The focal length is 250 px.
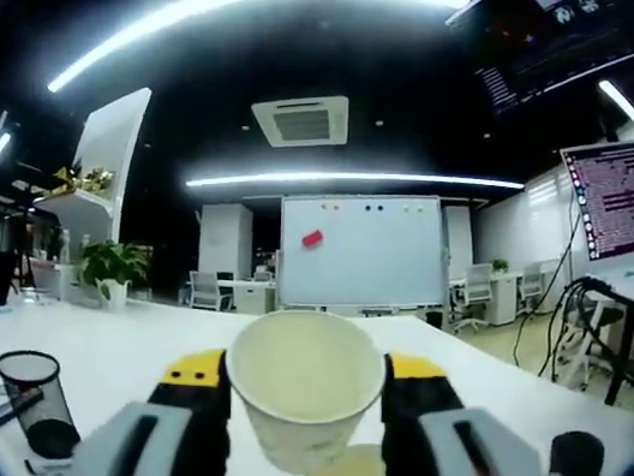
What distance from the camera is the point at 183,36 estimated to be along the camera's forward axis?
4.509 ft

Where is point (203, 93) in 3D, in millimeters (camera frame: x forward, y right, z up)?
(2121, -1169, 1502)

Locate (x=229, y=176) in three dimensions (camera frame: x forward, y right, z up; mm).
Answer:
(4149, -1518, 1080)

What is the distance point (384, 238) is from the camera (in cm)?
131.2

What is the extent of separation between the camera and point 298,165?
3.91m

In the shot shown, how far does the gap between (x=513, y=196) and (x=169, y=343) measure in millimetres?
5868

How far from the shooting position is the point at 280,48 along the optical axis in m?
1.67

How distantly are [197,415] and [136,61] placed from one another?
277.2 cm

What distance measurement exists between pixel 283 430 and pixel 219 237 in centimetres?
611.8

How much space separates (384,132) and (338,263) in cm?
231.6

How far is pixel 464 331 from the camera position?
321.3cm

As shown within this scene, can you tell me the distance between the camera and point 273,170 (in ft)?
13.29

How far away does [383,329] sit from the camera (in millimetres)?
818

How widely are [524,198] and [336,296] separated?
4.87m

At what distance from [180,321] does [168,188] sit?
4.55 metres

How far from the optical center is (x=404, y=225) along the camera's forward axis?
1309mm

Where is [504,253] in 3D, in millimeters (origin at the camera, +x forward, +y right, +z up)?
(4277, 3987, -342)

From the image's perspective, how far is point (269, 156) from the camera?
3.60 metres

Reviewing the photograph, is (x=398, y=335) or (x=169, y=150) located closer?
(x=398, y=335)

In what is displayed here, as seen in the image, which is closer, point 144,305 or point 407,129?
point 144,305

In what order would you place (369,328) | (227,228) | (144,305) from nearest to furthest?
1. (369,328)
2. (144,305)
3. (227,228)

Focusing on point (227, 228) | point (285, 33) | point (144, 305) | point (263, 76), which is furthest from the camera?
point (227, 228)

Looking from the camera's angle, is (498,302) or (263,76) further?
(498,302)
